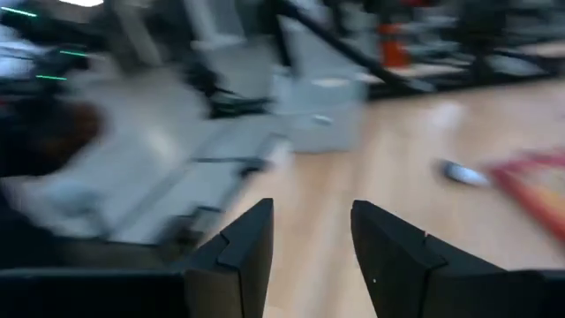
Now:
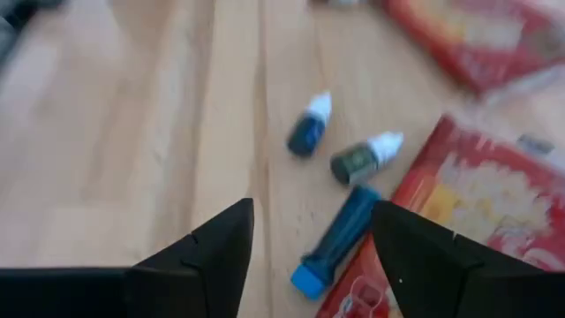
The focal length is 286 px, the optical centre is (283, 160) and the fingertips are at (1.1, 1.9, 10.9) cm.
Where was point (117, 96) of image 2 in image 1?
[290, 234]
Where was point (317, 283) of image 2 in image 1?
out of view
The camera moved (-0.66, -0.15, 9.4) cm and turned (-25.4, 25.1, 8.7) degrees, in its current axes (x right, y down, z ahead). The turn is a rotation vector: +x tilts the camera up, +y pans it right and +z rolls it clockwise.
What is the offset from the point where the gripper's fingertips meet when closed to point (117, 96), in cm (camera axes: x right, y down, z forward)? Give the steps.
In image 1: (290, 234)
Lens distortion: small
Without the rotation = (290, 234) rotated by (25.4, -25.1, -8.7) degrees = (159, 112)
Disparity in x = 159 - 117 = 42 px
Pixels from centre = 159 - 283 = -124 px
Depth = (focal length * move right - pixels from centre * move ahead) / disparity = (286 * (-0.66) - (-124) * 9.4) / 42 = (-188.76 - (-1165.6)) / 42 = 976.84 / 42 = 23.3 cm
Right of the camera = (x - centre x) * depth / focal length = (117 - 283) * 23.3 / 286 = -13.5 cm
Down from the camera = (y - centre y) * depth / focal length = (96 - 160) * 23.3 / 286 = -5.2 cm
From the fingertips = (right, down, depth) - fingertips = (-13.5, -5.2, 23.3) - (1.1, 1.9, 10.9) = (-14.6, -7.1, 12.4) cm
Would the fingertips close on that exact spot? no
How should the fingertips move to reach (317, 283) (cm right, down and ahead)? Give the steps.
In image 1: out of view, so can't triangulate
Depth by eye: about 14.0 cm
Right of the camera = (x - centre x) * depth / focal length = (317 - 283) * 14.0 / 286 = 1.7 cm
Down from the camera = (y - centre y) * depth / focal length = (283 - 160) * 14.0 / 286 = 6.0 cm
From the fingertips = (right, down, depth) - fingertips = (1.7, 6.0, 14.0) - (1.1, 1.9, 10.9) = (0.6, 4.1, 3.1) cm
Would the fingertips close on that exact spot? no
